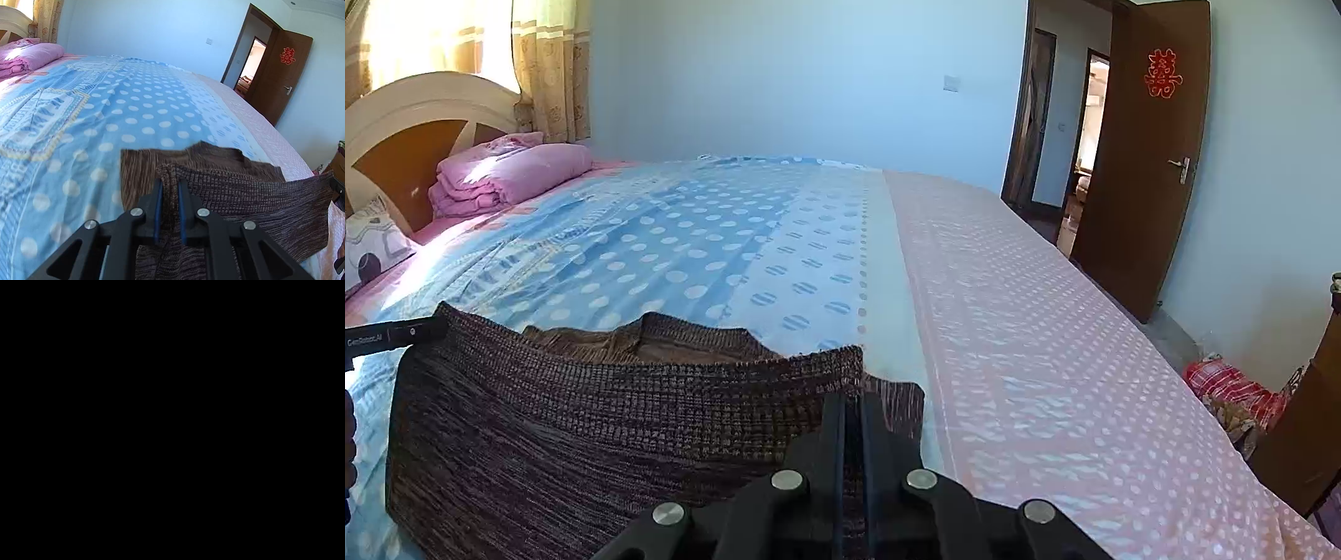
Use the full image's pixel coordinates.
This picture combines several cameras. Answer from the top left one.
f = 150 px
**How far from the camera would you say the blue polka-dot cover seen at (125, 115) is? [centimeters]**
38.2 cm

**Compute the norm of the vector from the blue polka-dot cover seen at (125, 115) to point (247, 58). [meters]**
4.433 m

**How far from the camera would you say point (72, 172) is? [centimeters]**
20.2 cm

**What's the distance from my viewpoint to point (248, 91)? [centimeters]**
264.1 cm

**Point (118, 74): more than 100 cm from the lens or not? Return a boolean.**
false

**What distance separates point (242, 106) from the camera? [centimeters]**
84.3 cm

